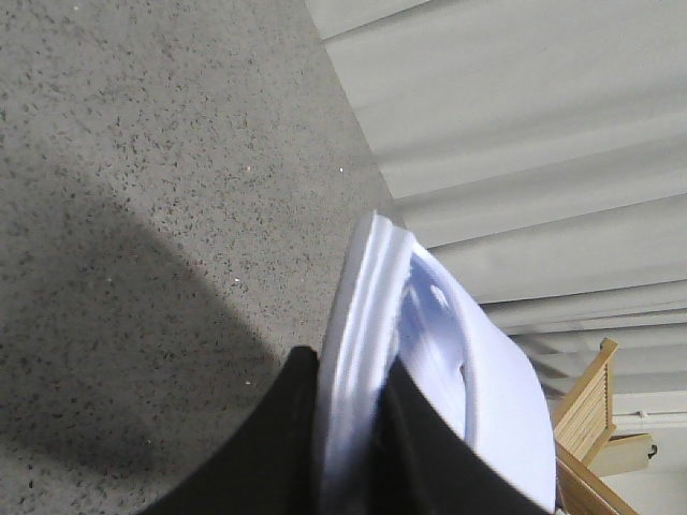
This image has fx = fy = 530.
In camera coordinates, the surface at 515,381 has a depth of 149 millimeters.
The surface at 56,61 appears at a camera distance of 224 millimeters.
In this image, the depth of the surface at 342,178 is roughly 543 millimeters.
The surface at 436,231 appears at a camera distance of 791 millimeters.
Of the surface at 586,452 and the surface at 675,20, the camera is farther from the surface at 586,452.
